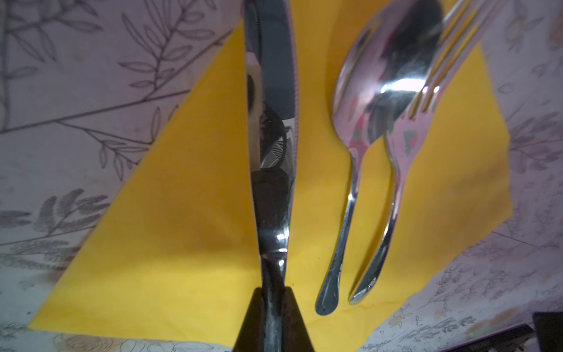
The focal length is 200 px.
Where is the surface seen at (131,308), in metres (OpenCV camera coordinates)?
(-0.069, 0.056, 0.096)

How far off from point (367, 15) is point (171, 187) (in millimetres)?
89

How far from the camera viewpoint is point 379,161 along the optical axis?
9.2 cm

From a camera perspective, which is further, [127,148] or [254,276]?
[254,276]

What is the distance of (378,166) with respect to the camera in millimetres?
93

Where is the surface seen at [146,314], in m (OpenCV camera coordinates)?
(-0.065, 0.062, 0.101)

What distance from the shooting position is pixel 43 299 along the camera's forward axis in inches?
3.54

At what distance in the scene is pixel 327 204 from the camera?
0.10 meters

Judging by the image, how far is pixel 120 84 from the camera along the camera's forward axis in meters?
0.06

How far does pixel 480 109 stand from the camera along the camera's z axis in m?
0.09

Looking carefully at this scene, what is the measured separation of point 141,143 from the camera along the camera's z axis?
0.07 meters

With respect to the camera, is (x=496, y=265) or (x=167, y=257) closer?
(x=167, y=257)

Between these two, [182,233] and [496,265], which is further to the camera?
[496,265]

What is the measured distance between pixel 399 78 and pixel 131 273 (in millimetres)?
128

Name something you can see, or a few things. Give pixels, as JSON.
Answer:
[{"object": "mirror-bright knife", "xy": [271, 122]}]

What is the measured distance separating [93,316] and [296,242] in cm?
9.8

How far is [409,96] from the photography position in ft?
0.23

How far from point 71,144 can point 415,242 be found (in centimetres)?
17.7
